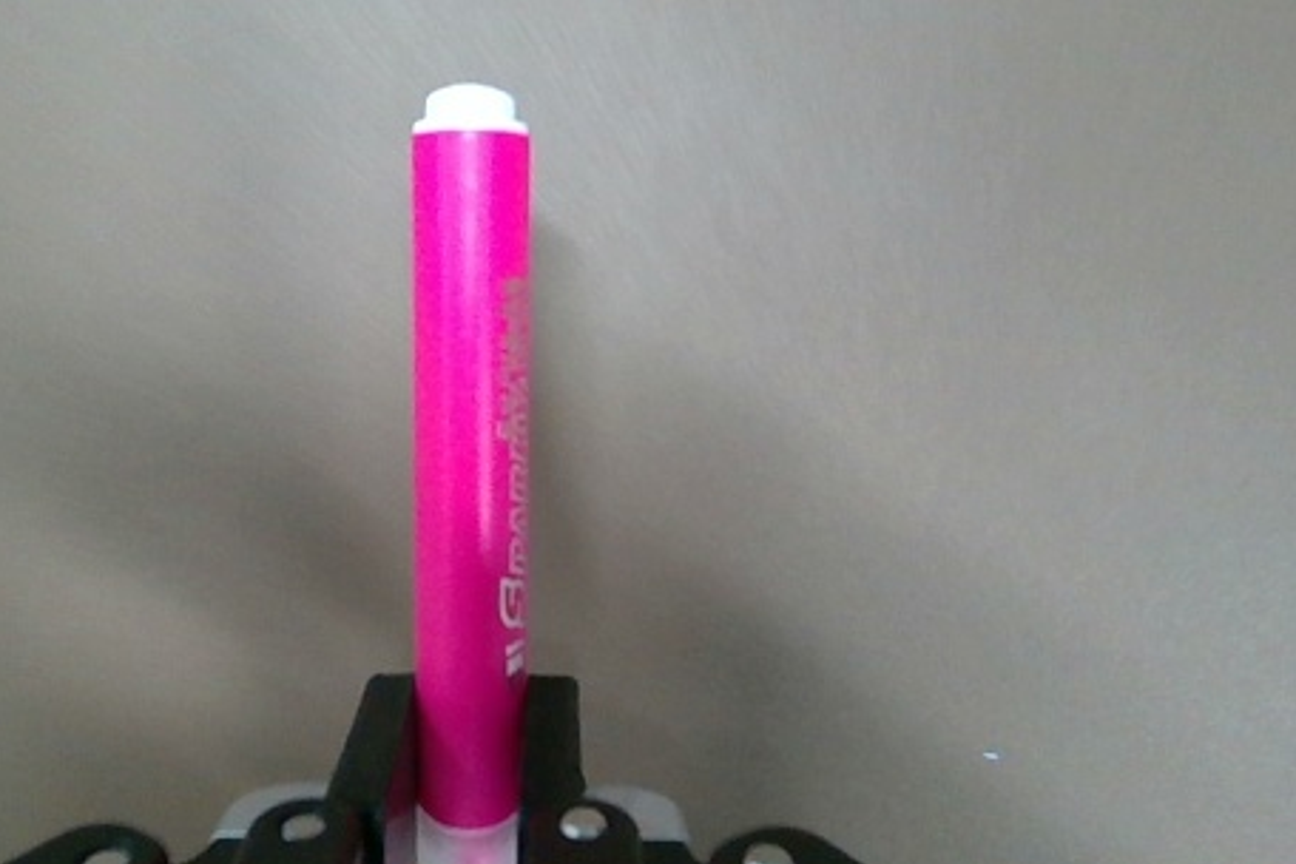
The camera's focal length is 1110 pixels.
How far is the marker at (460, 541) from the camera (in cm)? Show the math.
Actual size ≈ 1.4 cm
Edges: (416, 541), (527, 541)
Apparent size = 527 − 416 = 111 px
Distance = focal length × actual size ÷ apparent size = 1110 × 1.4 ÷ 111 = 14.0 cm
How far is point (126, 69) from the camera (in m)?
0.193
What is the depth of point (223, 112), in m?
0.193
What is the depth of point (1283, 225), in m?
0.188
